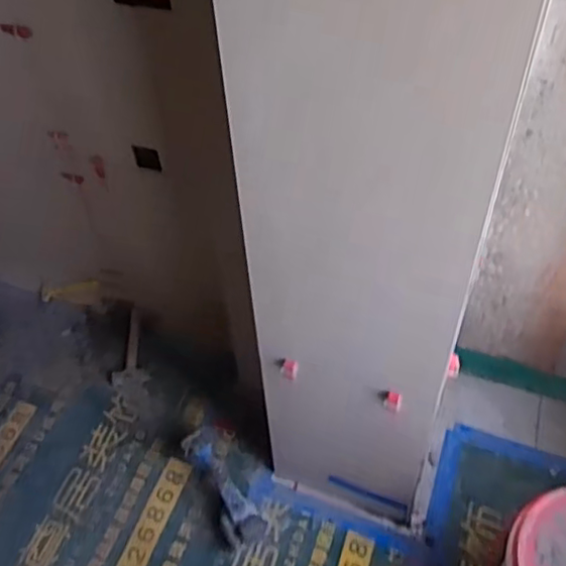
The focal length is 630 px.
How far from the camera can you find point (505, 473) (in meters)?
1.621

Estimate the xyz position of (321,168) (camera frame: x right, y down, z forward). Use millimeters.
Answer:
(51, -152, 814)

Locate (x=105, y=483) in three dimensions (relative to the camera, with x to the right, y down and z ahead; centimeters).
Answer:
(-43.4, 48.2, 161.6)

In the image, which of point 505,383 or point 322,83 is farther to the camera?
point 505,383

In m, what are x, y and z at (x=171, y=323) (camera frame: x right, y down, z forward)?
(-0.307, 0.103, 1.754)

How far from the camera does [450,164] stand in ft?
2.337

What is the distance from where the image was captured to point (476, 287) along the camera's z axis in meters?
1.505

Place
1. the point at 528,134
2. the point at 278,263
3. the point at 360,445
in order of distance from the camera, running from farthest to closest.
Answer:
the point at 360,445
the point at 528,134
the point at 278,263

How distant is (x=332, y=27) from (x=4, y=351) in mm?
1562

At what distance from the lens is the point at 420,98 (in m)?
0.666

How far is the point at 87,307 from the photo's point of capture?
1.899 metres

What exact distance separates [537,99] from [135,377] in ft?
4.055

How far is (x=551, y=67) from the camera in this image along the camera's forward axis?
1.032m

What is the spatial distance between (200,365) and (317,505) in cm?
45.5

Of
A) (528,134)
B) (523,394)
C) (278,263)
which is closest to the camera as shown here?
(278,263)

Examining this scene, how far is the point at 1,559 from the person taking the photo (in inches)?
59.36

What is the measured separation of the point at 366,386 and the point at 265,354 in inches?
7.52

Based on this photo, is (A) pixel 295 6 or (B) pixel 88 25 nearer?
(A) pixel 295 6

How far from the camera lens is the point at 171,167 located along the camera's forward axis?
1472mm

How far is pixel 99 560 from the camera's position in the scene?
1.521m

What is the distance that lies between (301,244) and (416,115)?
305 mm

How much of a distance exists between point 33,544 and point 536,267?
129.7 cm

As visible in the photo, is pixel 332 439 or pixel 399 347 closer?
pixel 399 347
